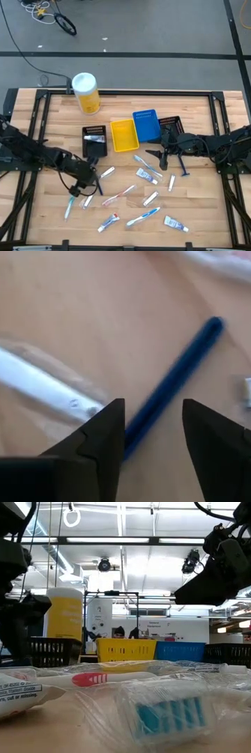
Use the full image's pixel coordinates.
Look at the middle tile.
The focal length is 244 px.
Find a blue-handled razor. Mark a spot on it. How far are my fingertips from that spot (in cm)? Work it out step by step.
Where the fingertips would meet: pixel (155, 412), depth ≈ 11.0 cm
Blue-handled razor: pixel (172, 382), depth ≈ 12.6 cm
Ahead = object depth - fingertip depth = 12.6 - 11.0 = 1.6 cm
Right of the fingertips ≈ 1.0 cm
Down from the fingertips ≈ -1.2 cm
Distance = √(ahead² + right² + down²) = √(1.6² + 1.0² + (-1.2)²) = 2.2 cm
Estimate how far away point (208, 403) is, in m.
0.13
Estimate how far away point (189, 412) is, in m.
0.10
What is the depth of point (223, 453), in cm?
6.8
